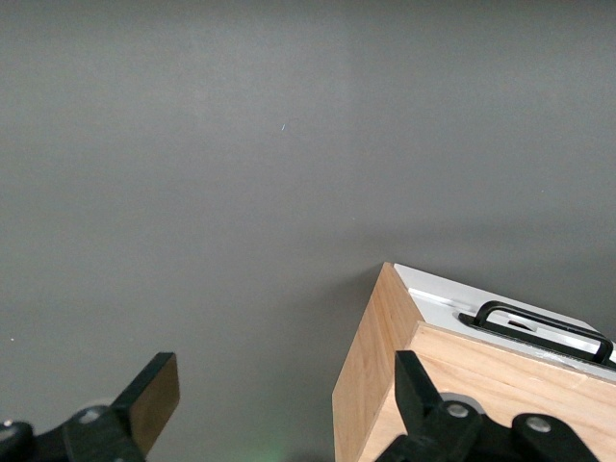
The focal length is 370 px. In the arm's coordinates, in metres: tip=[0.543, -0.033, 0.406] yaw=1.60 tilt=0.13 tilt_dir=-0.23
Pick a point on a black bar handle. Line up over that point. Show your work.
Black bar handle: at (584, 332)
Going straight down, the gripper lands at: (313, 218)
Gap right in the picture ~ 0.322 m
Gap up in the picture ~ -0.114 m
Picture right, in the arm's axes = (cos(yaw), sin(yaw)) = (cos(1.60), sin(1.60)) = (-0.029, 1.000)
Picture up, in the arm's axes = (-sin(yaw), cos(yaw)) = (-1.000, -0.029)
Move = gap right * picture right + gap up * picture up = 0.322 * (-0.029, 1.000) + (-0.114) * (-1.000, -0.029) = (0.105, 0.325) m
Goal = tip + move = (0.543, -0.033) + (0.105, 0.325) = (0.648, 0.292) m
Distance to move = sqrt(0.105**2 + 0.325**2) = 0.342 m
Lined up before moving (within 0.02 m)? 0.342 >= 0.02, so no
